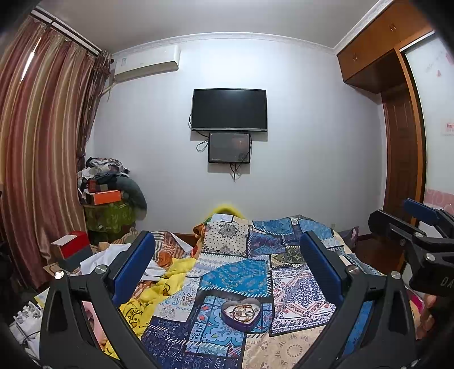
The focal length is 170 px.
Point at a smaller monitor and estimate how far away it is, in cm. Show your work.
Location: (226, 146)
Edge pixels: (208, 146), (250, 147)
Span in pixels = √((250 - 208)² + (147 - 146)²) = 42 px
True span ≈ 39.7 cm
Depth = focal length · true span / span in pixels = 170 · 39.7 / 42 = 160.7 cm
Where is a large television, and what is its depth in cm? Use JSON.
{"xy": [218, 109], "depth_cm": 159.2}
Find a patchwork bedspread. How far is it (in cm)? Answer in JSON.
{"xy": [245, 268], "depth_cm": 59.7}
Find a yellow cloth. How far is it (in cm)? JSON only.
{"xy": [167, 287], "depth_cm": 51.6}
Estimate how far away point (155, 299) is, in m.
0.476
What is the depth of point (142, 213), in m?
1.789
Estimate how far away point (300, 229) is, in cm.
97.8
